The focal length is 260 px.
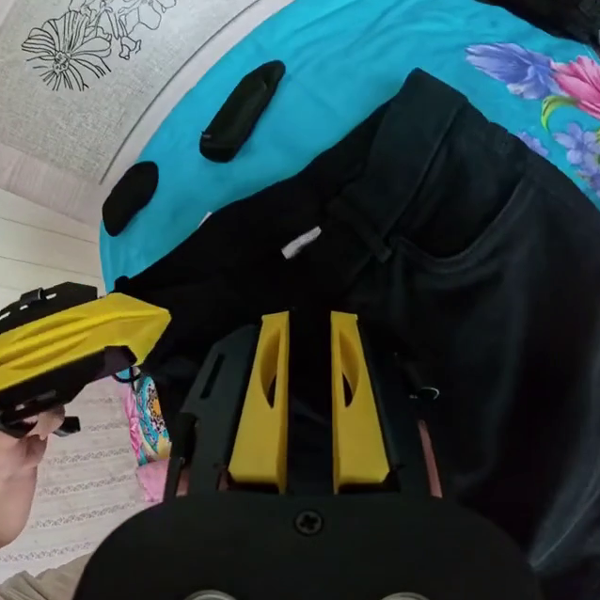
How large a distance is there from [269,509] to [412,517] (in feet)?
0.099

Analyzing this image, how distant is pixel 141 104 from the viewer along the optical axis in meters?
0.381

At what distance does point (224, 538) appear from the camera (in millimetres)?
38

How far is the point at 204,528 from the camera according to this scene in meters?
0.040

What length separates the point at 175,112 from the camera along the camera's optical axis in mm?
408

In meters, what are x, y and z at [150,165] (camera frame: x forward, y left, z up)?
(0.429, 0.289, 0.263)

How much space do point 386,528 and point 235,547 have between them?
31 millimetres

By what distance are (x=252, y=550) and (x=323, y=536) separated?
0.014m

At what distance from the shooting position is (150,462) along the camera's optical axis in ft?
1.008

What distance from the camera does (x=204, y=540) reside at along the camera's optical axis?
0.038 m

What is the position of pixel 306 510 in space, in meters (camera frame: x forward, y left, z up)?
(0.044, -0.001, -0.043)

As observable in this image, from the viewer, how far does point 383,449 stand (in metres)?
0.062

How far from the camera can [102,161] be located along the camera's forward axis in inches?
17.94

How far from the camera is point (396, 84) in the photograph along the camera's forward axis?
0.638ft

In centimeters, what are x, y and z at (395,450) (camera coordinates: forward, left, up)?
(6.1, -2.6, -4.0)
